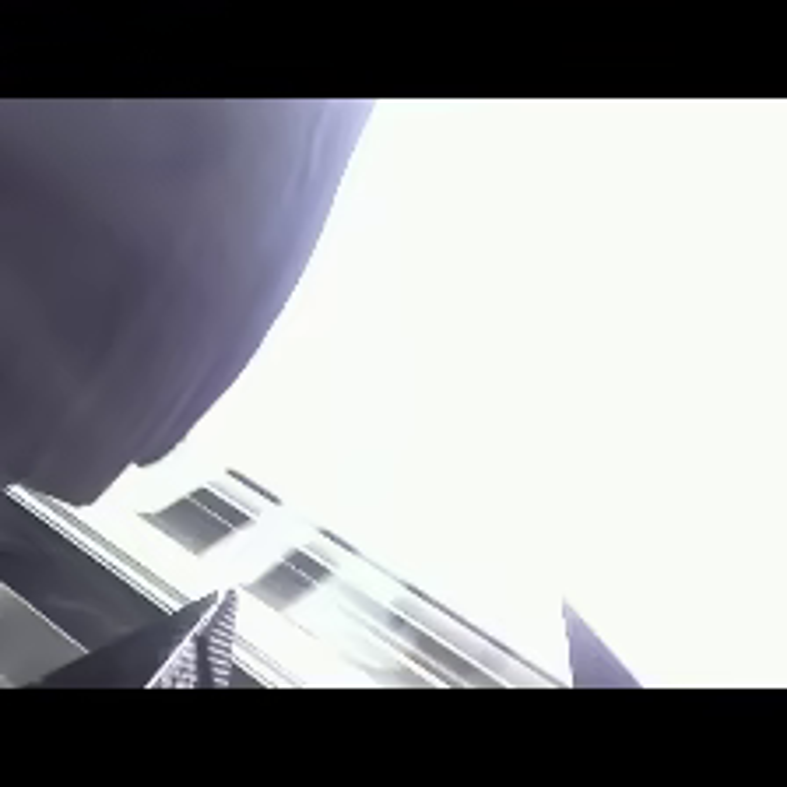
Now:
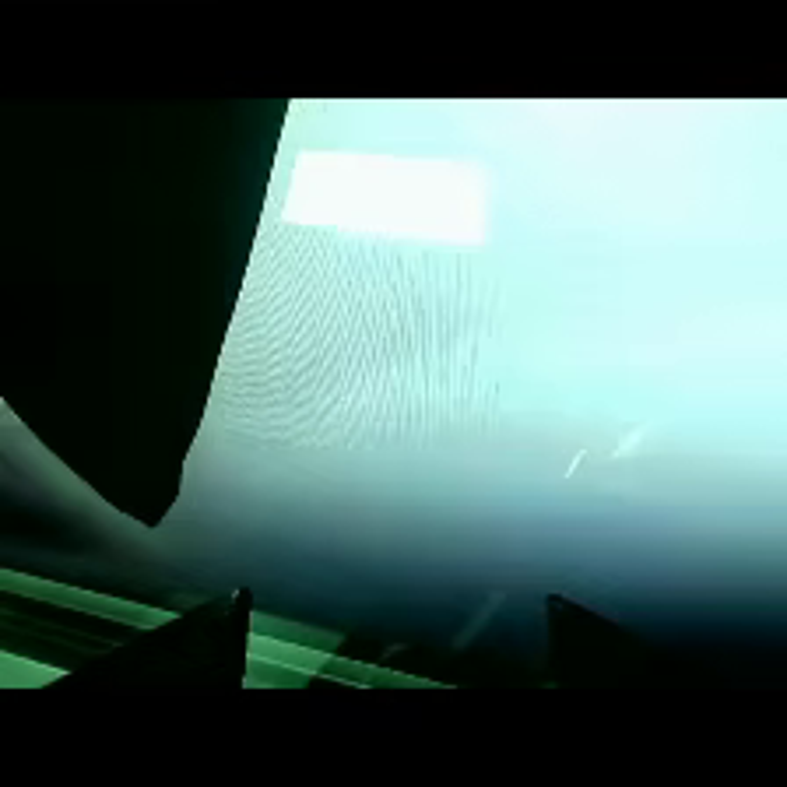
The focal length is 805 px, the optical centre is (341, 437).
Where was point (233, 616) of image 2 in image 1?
on the gripper
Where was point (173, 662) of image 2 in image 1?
on the gripper
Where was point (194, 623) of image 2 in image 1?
on the gripper
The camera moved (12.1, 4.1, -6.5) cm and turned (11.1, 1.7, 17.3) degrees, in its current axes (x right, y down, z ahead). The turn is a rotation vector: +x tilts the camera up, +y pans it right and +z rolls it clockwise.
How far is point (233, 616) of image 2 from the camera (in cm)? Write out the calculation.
In image 1: it moves with the camera, so can't triangulate
Depth ≈ 17.9 cm
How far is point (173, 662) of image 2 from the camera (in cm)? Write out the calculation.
In image 1: it moves with the camera, so can't triangulate
Depth ≈ 14.7 cm
